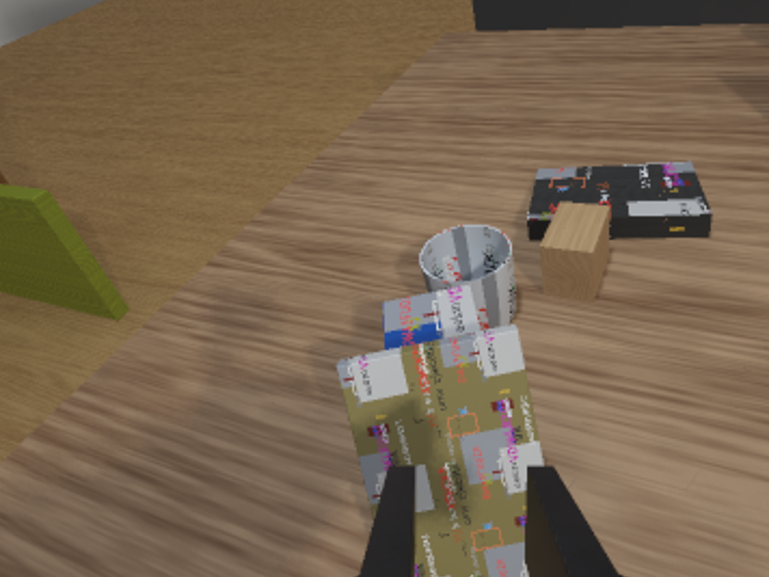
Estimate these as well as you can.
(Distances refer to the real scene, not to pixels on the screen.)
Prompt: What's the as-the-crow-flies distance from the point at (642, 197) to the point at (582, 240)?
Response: roughly 10 centimeters

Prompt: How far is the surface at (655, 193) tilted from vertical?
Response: roughly 79 degrees

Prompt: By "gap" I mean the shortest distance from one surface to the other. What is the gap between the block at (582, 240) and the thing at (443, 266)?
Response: roughly 2 centimeters

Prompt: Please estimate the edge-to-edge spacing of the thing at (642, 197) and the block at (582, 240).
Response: roughly 1 centimeter

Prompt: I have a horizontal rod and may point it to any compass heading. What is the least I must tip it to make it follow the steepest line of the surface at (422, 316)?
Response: roughly 0 degrees

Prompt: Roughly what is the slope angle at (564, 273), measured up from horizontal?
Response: roughly 90 degrees

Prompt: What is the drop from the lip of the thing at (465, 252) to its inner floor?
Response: roughly 5 centimeters

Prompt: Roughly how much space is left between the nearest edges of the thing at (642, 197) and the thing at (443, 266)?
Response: roughly 5 centimeters

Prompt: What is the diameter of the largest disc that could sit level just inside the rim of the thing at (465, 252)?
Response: roughly 6 centimeters

